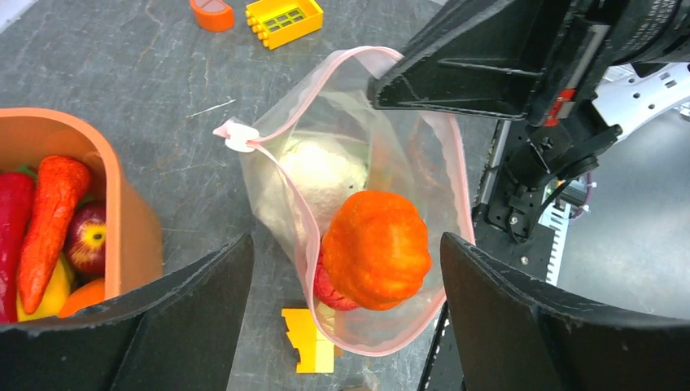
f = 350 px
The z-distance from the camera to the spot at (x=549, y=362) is 3 inches.
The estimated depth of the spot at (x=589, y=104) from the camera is 15 inches.
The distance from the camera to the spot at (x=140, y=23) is 21 inches.
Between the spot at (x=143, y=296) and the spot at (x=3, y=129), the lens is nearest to the spot at (x=143, y=296).
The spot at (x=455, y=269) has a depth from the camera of 5 inches.
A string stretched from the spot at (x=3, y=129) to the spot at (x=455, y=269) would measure 14 inches.
